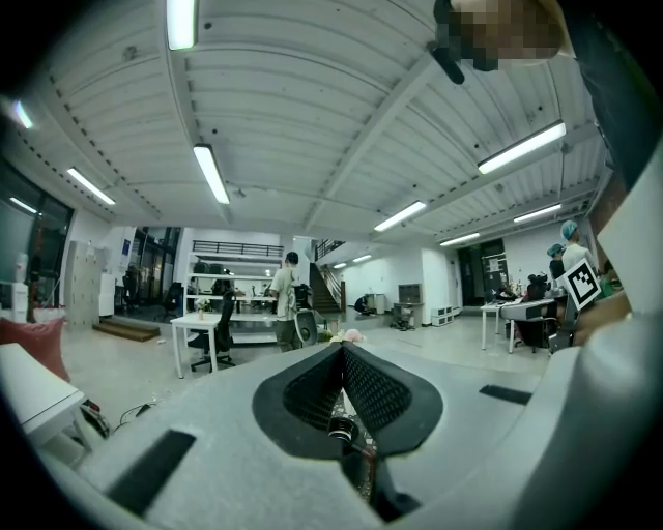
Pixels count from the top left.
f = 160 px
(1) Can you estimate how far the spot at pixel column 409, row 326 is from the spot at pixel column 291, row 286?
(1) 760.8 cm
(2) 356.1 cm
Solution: (2)
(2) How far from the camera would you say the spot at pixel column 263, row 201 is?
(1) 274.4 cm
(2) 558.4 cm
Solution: (1)
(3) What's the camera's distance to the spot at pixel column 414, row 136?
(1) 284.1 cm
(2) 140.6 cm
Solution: (2)
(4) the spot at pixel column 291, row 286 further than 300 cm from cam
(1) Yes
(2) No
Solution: (2)
